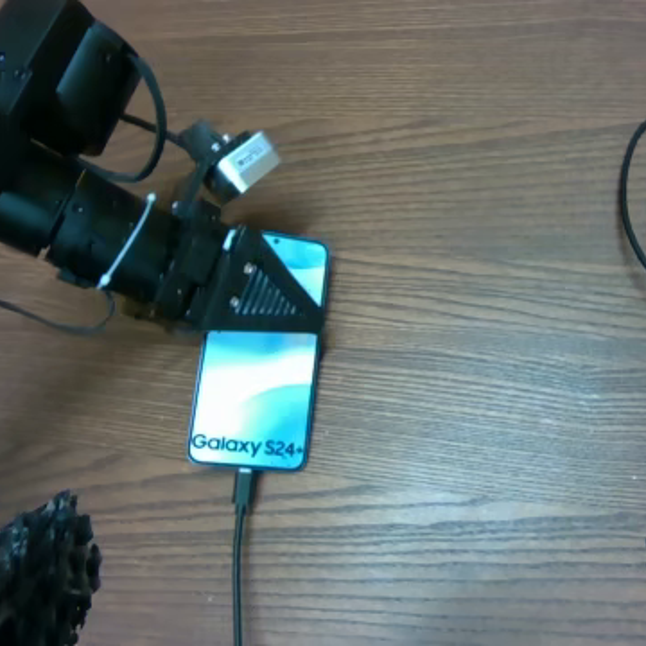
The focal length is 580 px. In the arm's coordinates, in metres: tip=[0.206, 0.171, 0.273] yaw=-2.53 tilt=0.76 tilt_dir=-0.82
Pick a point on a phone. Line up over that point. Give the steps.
Phone: pixel (252, 420)
Going straight down, the gripper lands at: (449, 523)
Gap right in the image ≈ -0.126 m
Gap up in the image ≈ 0.063 m
Image right, in the arm's axes = (cos(yaw), sin(yaw)) = (cos(-2.53), sin(-2.53)) = (-0.819, -0.574)
Image up, in the arm's axes = (-sin(yaw), cos(yaw)) = (0.574, -0.819)
Move = gap right * image right + gap up * image up = -0.126 * (-0.819, -0.574) + 0.063 * (0.574, -0.819) = (0.139, 0.021) m
Goal = tip + move = (0.206, 0.171) + (0.139, 0.021) = (0.345, 0.192) m
Distance to move = sqrt(0.139^2 + 0.021^2) = 0.141 m
Lined up to begin with (within 0.02 m)? 0.141 >= 0.02, so no
